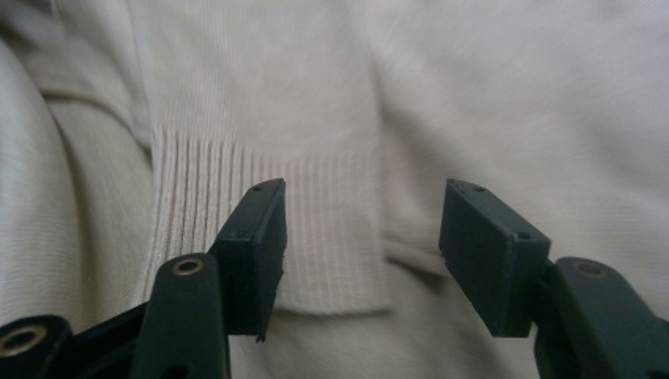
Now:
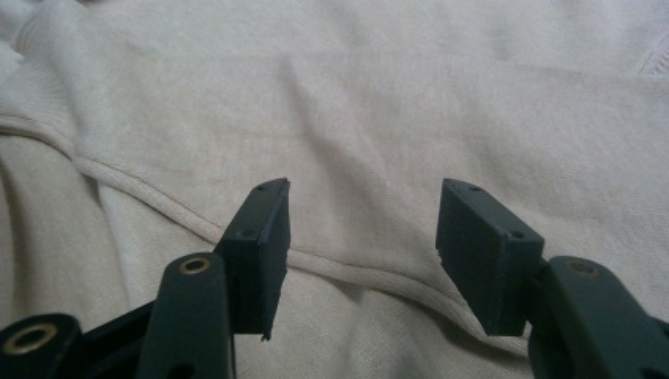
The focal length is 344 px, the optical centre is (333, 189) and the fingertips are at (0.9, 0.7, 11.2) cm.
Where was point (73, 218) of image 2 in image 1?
[133, 188]
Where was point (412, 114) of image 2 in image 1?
[501, 83]
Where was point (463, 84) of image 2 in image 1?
[563, 48]
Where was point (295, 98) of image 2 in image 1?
[369, 59]
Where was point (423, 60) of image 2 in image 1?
[512, 20]
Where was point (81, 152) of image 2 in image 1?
[140, 121]
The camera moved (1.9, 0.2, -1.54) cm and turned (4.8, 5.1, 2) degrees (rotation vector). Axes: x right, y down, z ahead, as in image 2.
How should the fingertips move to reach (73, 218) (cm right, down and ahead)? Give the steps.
In image 1: (133, 188)
Lens distortion: small, but there's too little parallax to triangulate reliably
Depth ≈ 15.7 cm
Right of the camera ≈ -12.0 cm
Down from the camera ≈ 1.4 cm
Offset = (right, down, depth) - fingertips = (-12.0, 1.4, 15.7) - (0.9, 0.7, 11.2) = (-12.9, 0.7, 4.5) cm
Between the fingers? no
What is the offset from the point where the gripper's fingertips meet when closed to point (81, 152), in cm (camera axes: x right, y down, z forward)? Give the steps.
In image 1: (140, 121)
Lens distortion: small, but there's too little parallax to triangulate reliably
Depth ≈ 15.8 cm
Right of the camera = (x - centre x) × depth / focal length = (81 - 333) × 15.8 / 344 = -11.6 cm
Down from the camera = (y - centre y) × depth / focal length = (152 - 189) × 15.8 / 344 = -1.7 cm
Offset = (right, down, depth) - fingertips = (-11.6, -1.7, 15.8) - (0.9, 0.7, 11.2) = (-12.5, -2.4, 4.6) cm
Between the fingers? no
